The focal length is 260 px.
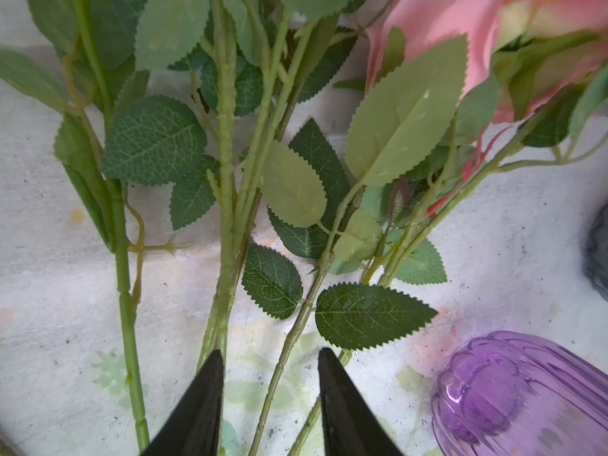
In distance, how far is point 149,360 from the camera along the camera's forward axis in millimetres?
132

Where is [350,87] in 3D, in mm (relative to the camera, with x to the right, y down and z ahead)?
(25, -73, 143)

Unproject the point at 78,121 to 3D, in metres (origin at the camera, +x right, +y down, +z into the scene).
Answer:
(-0.084, -0.037, 0.085)

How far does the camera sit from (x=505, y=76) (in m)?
0.134

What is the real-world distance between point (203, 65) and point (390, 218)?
0.113 meters

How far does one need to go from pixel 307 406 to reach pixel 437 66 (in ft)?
0.603

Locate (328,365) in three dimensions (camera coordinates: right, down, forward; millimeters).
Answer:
(7, 42, 86)

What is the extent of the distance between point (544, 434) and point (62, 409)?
0.803 ft

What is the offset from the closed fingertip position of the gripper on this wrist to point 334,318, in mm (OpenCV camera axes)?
(27, -3, 43)

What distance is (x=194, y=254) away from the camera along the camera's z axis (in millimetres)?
132

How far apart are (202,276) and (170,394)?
67mm

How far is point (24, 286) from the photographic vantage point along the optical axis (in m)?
0.108

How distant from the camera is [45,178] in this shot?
0.105 meters

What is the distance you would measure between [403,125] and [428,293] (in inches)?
4.58

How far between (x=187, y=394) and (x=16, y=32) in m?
0.155

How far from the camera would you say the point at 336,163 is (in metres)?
0.135

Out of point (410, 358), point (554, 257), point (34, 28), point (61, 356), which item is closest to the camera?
point (34, 28)

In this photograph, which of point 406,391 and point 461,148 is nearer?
point 461,148

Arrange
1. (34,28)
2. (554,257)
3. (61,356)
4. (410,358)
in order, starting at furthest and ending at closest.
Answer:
1. (554,257)
2. (410,358)
3. (61,356)
4. (34,28)

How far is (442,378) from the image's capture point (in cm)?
18.9

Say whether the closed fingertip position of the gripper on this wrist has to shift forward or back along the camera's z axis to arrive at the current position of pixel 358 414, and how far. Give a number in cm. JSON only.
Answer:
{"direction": "back", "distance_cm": 2.8}

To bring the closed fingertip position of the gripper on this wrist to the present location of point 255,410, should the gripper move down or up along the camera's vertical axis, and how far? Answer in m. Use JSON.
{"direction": "down", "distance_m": 0.057}

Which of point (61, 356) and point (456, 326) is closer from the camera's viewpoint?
point (61, 356)

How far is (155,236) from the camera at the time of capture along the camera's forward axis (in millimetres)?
124

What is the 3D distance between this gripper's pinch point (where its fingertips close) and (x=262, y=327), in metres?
0.057

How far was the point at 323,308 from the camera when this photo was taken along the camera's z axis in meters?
0.143

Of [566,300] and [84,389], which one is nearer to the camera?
[84,389]
